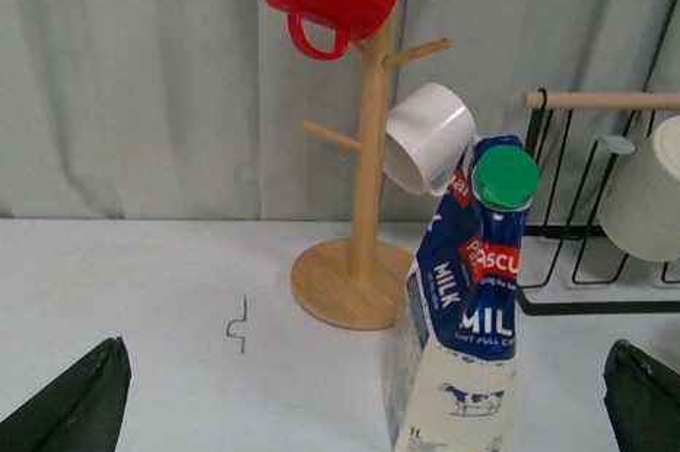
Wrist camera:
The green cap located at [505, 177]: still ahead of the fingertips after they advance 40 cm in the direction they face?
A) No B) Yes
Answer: A
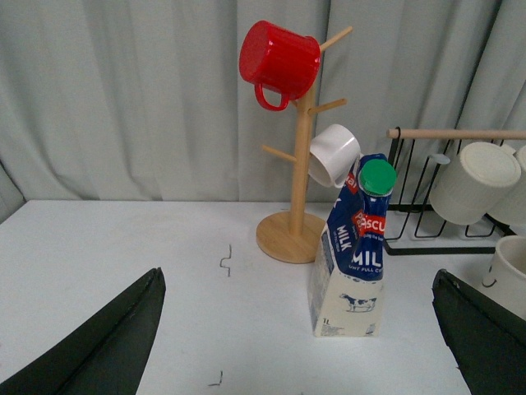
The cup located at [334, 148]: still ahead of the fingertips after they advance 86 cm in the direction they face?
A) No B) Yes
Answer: A
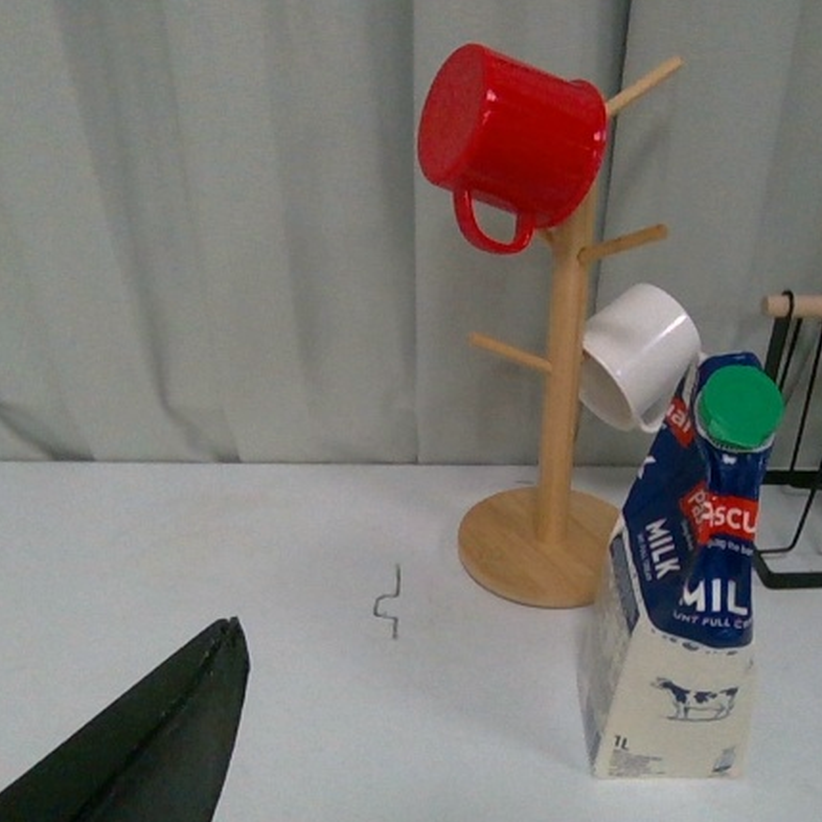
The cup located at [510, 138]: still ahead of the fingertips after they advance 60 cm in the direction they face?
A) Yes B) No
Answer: B
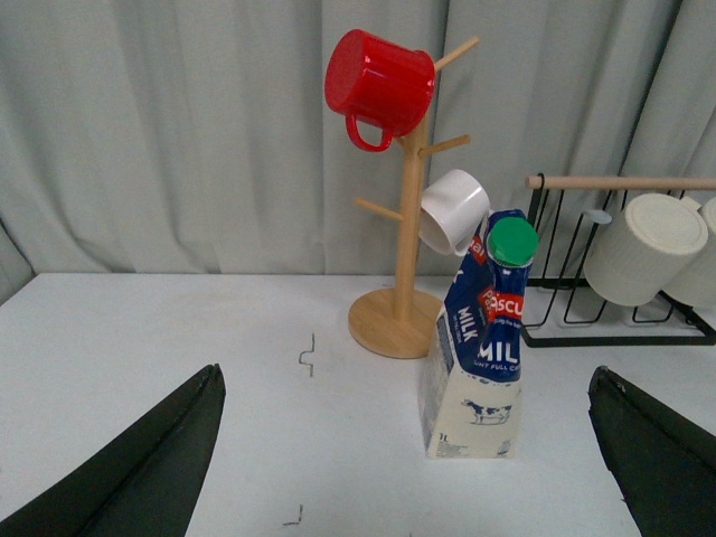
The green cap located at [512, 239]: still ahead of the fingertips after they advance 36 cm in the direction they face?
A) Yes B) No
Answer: B
